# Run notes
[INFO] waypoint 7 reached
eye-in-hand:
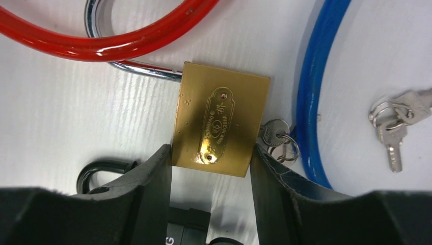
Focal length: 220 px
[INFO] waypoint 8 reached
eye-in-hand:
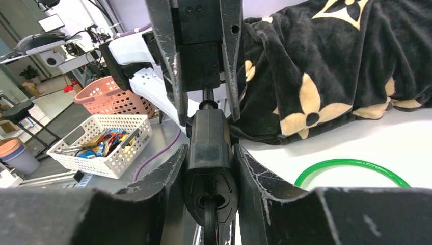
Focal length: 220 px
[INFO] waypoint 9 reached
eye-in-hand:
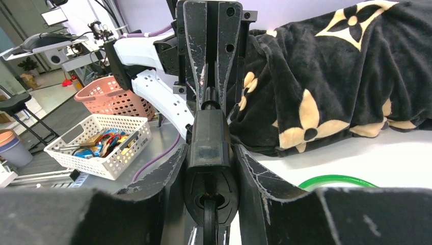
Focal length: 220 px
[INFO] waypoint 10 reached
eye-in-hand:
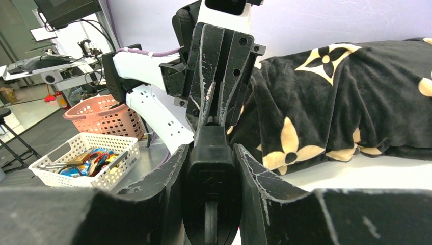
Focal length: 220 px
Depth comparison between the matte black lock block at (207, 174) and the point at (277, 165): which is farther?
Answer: The point at (277, 165)
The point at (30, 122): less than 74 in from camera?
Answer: Nope
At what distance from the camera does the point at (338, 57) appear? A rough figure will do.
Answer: 21 in
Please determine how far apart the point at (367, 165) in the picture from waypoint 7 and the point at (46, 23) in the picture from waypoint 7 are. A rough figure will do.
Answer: 9 in
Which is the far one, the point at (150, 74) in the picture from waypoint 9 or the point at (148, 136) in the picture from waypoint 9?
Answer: The point at (148, 136) in the picture from waypoint 9
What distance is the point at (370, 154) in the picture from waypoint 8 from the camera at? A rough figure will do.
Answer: 17 in
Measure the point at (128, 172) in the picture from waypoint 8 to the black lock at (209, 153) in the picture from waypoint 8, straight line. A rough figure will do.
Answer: 24 in
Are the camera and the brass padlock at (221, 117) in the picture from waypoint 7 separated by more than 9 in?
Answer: Nope
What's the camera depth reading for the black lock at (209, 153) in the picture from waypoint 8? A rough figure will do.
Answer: 4 in
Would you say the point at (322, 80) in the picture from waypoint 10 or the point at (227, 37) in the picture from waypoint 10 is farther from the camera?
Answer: The point at (322, 80) in the picture from waypoint 10
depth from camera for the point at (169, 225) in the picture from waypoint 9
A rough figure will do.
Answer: 3 in
